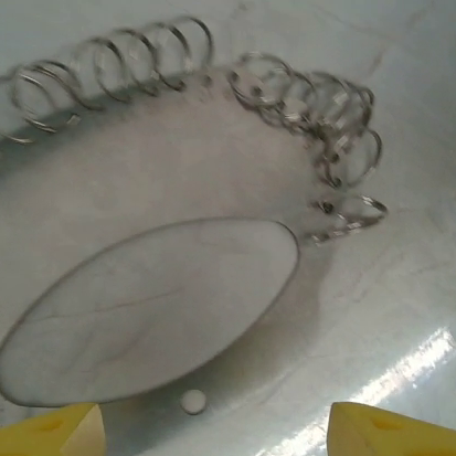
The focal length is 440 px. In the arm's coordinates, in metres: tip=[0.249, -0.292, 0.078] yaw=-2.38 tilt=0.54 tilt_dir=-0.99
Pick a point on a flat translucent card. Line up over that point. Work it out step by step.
Flat translucent card: pixel (141, 310)
Spot straight below the gripper: (197, 375)
Error right in the picture ≈ -0.020 m
Error up in the picture ≈ 0.023 m
Picture right, in the arm's axes = (cos(yaw), sin(yaw)) = (cos(-2.38), sin(-2.38)) = (-0.724, -0.690)
Picture up, in the arm's axes = (-sin(yaw), cos(yaw)) = (0.690, -0.724)
Move = error right × picture right + error up × picture up = -0.020 × (-0.724, -0.690) + 0.023 × (0.690, -0.724) = (0.030, -0.003) m
New position = tip + move = (0.249, -0.292) + (0.030, -0.003) = (0.279, -0.295) m
Length of the move = √(0.030² + (-0.003)²) = 0.030 m
Lined up before the move (within 0.02 m)? 0.030 ≥ 0.02, so no
